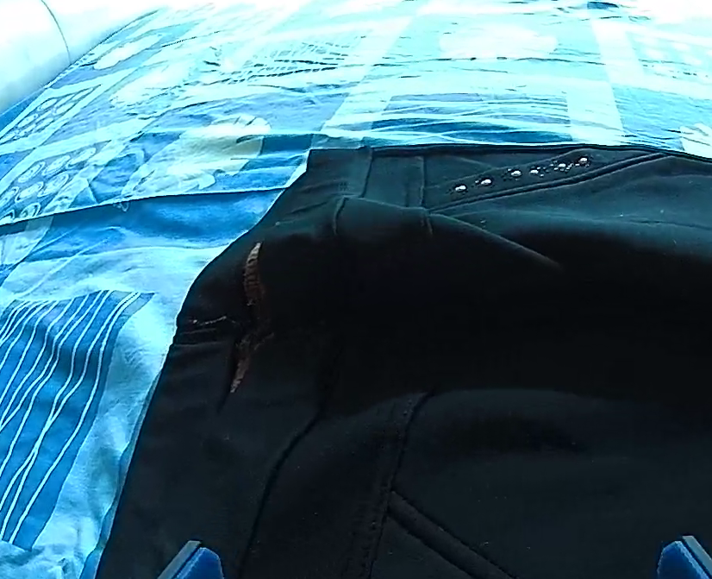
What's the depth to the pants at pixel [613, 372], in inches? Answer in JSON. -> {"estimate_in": 7.0}
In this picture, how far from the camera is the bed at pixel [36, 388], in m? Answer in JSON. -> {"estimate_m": 0.256}
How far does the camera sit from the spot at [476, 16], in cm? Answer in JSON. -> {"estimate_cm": 60.0}
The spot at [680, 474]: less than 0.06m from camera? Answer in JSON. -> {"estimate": false}
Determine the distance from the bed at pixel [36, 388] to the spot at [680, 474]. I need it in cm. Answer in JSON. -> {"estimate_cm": 31.0}
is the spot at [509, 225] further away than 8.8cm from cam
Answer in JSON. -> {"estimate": true}
